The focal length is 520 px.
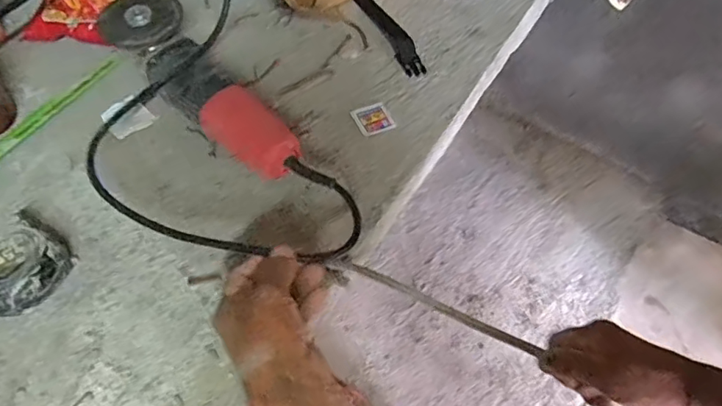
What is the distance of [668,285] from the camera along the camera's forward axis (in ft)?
5.46

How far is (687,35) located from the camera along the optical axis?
1576 millimetres

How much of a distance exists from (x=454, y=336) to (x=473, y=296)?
0.17 metres

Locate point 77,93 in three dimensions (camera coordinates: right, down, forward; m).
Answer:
(-0.353, -0.137, 0.655)

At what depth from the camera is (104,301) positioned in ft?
1.73

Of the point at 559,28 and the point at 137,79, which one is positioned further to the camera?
the point at 559,28

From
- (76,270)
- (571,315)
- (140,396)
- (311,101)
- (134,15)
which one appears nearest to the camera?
(140,396)

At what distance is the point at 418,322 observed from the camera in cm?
148.6

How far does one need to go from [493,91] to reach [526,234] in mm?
659

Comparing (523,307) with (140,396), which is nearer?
(140,396)

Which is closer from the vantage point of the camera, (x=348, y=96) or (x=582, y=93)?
(x=348, y=96)

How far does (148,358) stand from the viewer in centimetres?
49.8

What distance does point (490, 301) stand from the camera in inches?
60.93

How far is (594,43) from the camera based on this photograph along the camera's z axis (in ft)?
5.93

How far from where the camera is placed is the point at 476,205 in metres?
1.72

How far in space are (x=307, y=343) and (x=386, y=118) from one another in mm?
364

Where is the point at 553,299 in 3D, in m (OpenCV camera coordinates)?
(0.596, 0.300, 1.591)

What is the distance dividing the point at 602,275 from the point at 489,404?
0.60 m

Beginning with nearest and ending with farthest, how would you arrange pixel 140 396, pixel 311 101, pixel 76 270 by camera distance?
pixel 140 396 < pixel 76 270 < pixel 311 101

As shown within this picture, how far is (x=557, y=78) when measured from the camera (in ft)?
6.47

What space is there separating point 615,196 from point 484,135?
1.776 ft

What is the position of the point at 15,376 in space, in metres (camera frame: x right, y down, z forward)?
(-0.320, 0.161, 0.485)

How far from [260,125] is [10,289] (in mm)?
276
